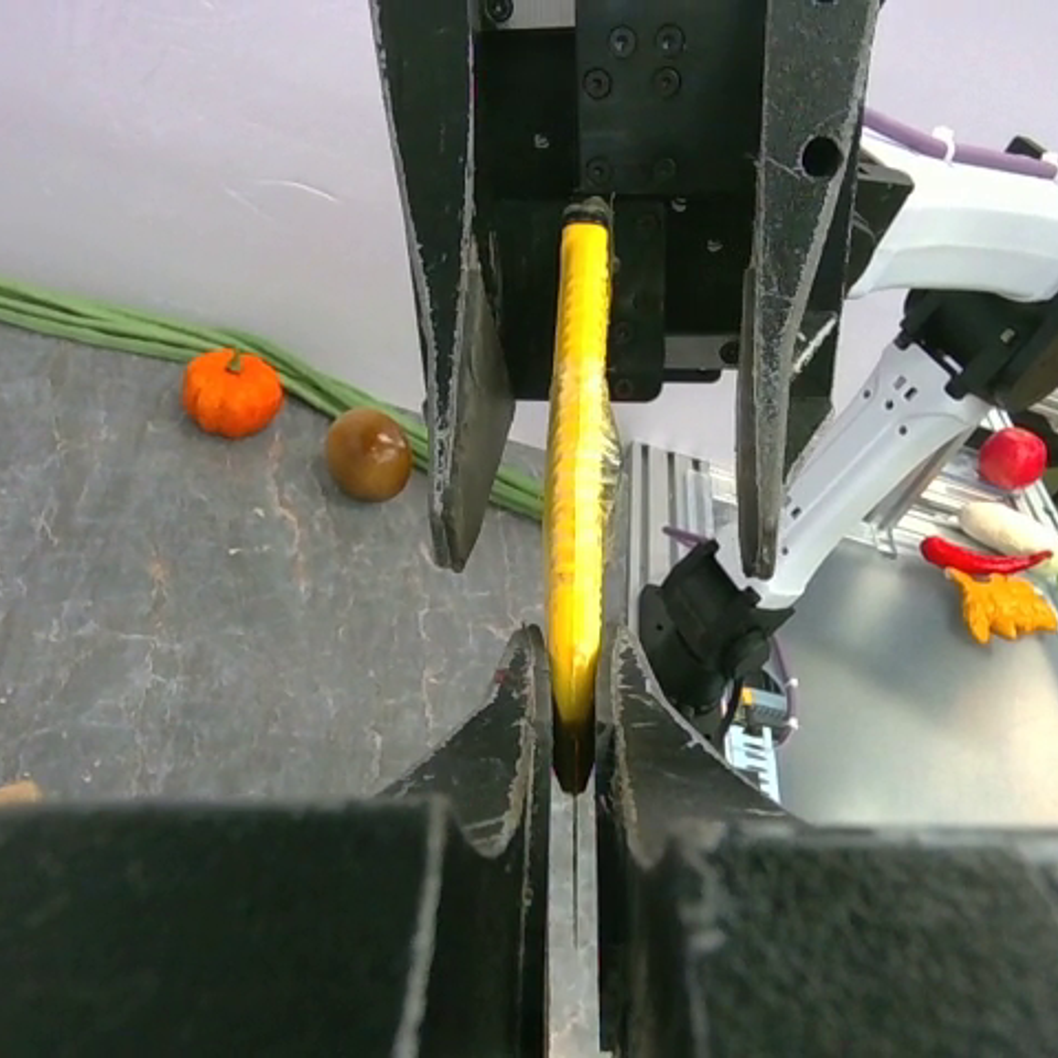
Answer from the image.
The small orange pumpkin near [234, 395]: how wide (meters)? 0.079 m.
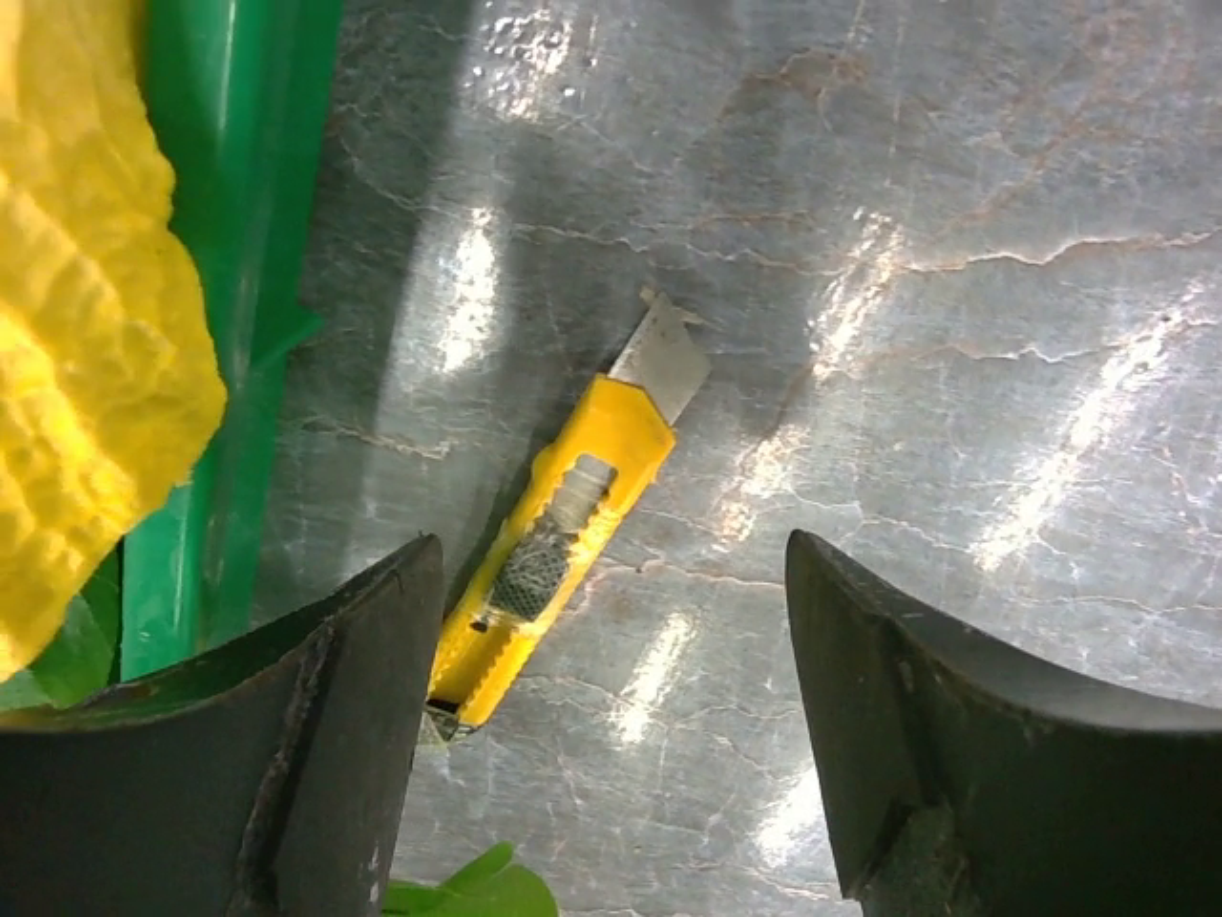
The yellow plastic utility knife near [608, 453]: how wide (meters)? 0.022 m.
